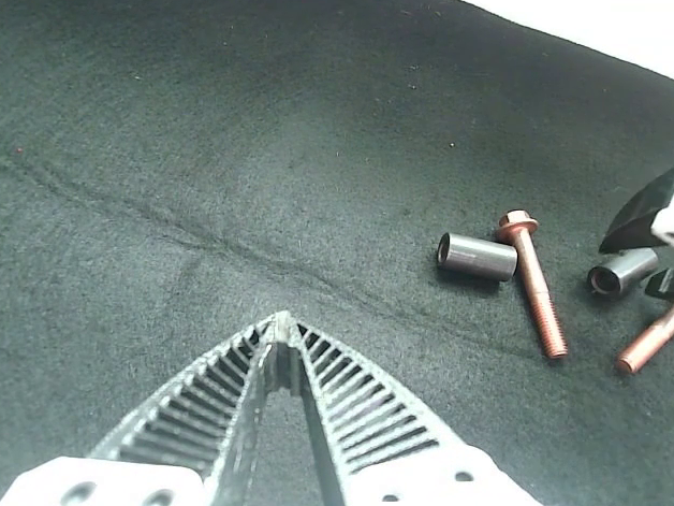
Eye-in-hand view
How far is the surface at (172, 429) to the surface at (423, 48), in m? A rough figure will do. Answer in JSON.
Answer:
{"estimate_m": 0.29}
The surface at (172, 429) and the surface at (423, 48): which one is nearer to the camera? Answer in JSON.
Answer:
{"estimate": "surface at (172, 429)"}
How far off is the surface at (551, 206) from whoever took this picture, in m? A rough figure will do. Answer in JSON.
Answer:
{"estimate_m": 0.26}
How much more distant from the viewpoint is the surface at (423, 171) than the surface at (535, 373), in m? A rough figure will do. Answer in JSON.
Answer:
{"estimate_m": 0.05}
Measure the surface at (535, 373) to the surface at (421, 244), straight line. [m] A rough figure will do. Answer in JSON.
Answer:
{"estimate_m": 0.07}
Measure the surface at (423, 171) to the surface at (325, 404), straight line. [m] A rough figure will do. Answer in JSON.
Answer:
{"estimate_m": 0.18}
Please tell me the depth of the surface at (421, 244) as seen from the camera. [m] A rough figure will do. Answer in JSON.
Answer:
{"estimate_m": 0.23}
